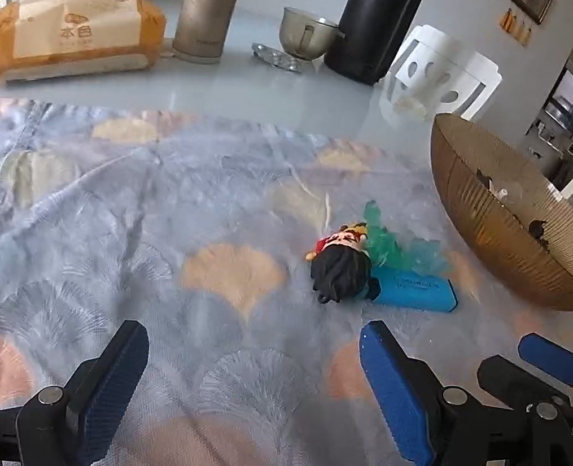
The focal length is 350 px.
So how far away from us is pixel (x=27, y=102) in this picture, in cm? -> About 22.2 centimetres
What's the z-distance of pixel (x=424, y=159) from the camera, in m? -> About 0.410 metres
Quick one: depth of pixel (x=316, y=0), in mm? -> About 842 millimetres
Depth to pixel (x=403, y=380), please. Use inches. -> About 3.3 inches
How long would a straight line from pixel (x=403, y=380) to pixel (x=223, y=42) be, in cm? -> About 45.5 centimetres
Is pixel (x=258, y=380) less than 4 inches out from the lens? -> No
